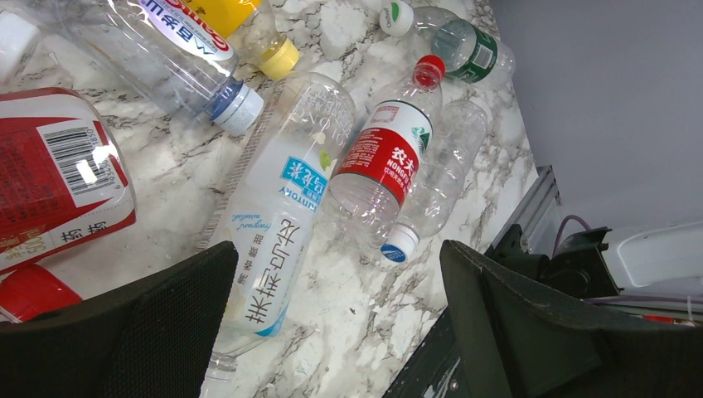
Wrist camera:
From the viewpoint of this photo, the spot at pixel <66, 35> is 176 mm away.
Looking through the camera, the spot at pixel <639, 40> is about 542 mm away.
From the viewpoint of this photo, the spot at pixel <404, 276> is 381 mm away.
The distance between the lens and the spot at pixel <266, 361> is 263 mm.
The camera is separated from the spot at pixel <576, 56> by 599 mm.
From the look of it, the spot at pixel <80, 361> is 63 mm from the camera.
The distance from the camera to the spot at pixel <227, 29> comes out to 228 mm.
